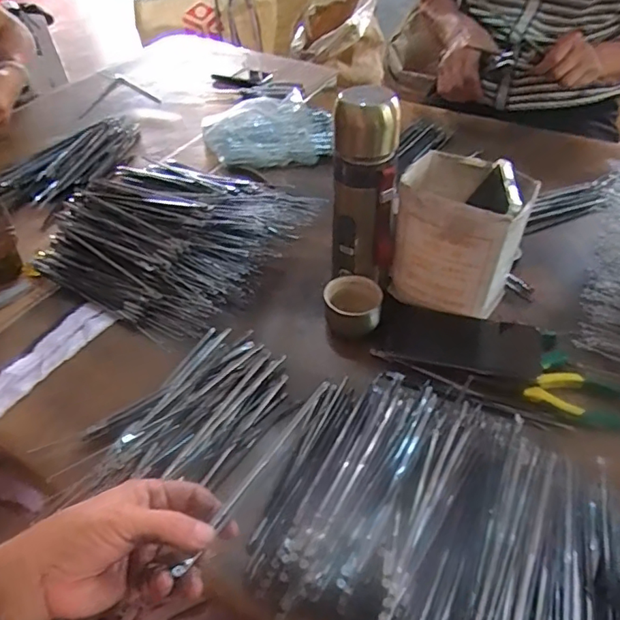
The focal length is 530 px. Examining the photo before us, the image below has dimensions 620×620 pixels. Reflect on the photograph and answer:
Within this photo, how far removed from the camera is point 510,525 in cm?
40.0

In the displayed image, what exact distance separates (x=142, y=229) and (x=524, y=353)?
46.2 cm

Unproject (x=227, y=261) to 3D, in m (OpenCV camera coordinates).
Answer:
(-0.097, -0.057, 0.626)

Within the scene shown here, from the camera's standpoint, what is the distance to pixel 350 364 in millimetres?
581

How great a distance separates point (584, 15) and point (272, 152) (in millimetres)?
599

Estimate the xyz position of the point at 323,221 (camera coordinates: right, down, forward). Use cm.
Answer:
(2.0, -12.6, 74.5)

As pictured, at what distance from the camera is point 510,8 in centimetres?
95.7

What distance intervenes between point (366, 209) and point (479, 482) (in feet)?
0.935

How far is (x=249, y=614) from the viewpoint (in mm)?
419

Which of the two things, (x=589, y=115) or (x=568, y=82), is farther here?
(x=589, y=115)

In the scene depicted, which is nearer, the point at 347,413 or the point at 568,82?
the point at 347,413

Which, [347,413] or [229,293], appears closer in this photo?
[347,413]

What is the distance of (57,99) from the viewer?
111.8cm

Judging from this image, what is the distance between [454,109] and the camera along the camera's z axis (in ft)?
3.260

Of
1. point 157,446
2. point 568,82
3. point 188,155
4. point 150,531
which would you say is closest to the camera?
point 150,531

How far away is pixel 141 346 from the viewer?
60.9 cm

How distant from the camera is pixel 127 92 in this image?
109.8 cm

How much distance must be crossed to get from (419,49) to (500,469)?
1399 mm

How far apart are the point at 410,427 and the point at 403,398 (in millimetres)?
35

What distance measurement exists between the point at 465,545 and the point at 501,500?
2.01 inches

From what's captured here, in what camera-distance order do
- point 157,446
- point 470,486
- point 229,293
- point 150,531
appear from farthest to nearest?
point 229,293, point 157,446, point 470,486, point 150,531

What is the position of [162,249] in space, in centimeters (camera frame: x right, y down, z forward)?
(-17.2, -7.1, 61.6)

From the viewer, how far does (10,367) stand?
0.569m
